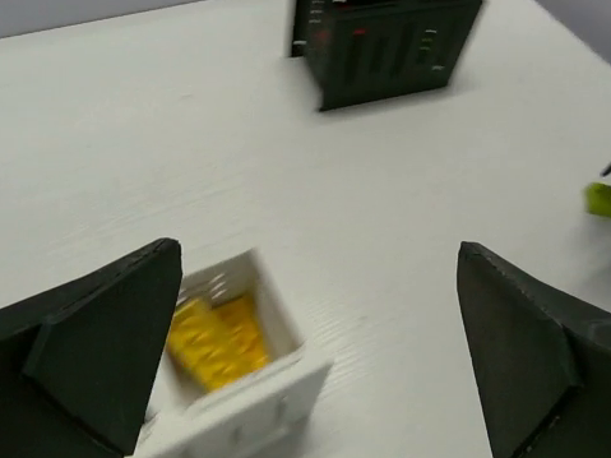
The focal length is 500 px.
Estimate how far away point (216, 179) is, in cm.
51.8
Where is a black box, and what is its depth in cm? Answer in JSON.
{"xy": [383, 22], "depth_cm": 51.9}
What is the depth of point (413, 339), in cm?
44.9
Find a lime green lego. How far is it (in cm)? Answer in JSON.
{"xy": [603, 200], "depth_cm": 55.7}
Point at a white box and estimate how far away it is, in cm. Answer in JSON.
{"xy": [200, 430], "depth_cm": 26.5}
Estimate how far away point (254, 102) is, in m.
0.589
